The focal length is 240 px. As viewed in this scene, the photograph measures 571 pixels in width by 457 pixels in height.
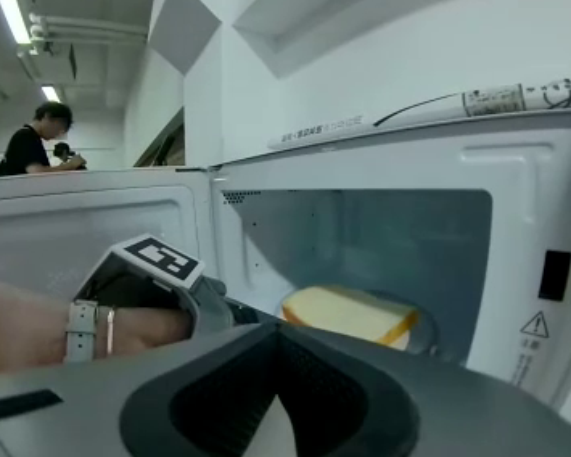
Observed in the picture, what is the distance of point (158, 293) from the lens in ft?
0.546

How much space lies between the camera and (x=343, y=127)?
159 mm

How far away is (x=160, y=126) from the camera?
4.920 ft

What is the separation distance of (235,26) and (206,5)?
105mm

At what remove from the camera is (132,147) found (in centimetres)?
302.7

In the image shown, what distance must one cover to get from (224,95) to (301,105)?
213 millimetres

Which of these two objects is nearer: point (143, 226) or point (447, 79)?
point (143, 226)

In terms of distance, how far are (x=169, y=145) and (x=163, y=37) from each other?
0.504 metres

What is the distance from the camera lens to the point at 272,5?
0.486 metres

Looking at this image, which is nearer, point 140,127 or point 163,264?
point 163,264

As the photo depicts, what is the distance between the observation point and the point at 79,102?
321.0 centimetres

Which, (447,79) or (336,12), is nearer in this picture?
(447,79)

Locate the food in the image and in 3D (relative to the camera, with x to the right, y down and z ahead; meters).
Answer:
(349, 314), at (0.069, 0.094, 0.254)

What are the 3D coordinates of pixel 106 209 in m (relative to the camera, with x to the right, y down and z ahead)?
(-0.200, -0.018, 0.236)

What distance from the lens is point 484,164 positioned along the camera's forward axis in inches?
3.59

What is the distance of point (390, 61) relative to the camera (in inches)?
15.85

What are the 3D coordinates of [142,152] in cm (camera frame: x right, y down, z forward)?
(-152.5, -79.3, 228.7)

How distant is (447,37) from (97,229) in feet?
1.988
